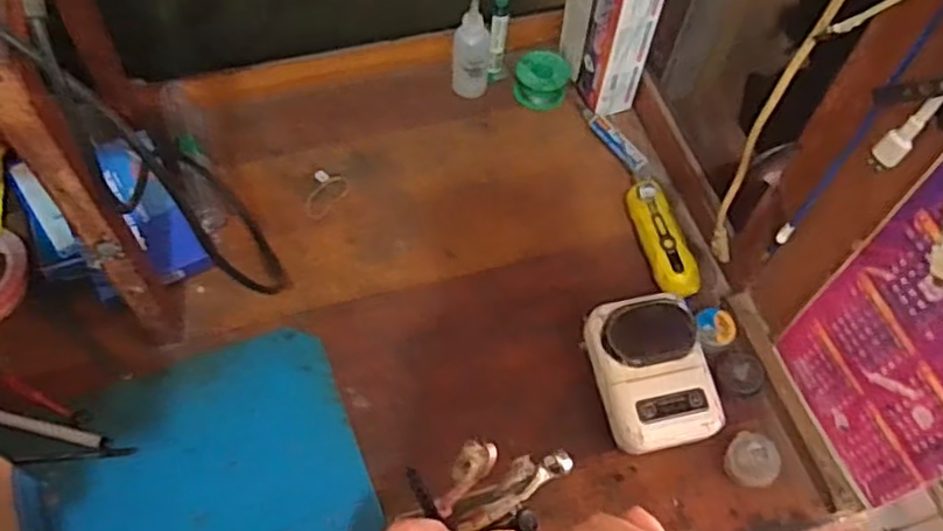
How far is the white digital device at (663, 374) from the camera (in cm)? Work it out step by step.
Edges: (628, 298), (674, 448)
Physical span ≈ 12.3 cm
Span in the image = sqrt((674 - 628)^2 + (448 - 298)^2) = 157 px
Focal length ≈ 750 px
Depth = focal length * physical span / span in the image = 750 * 12.3 / 157 = 58.8 cm
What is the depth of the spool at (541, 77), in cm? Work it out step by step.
Edges: (541, 49), (541, 112)
Physical span ≈ 6.4 cm
Span in the image = 112 - 49 = 63 px
Depth = focal length * physical span / span in the image = 750 * 6.4 / 63 = 76.2 cm
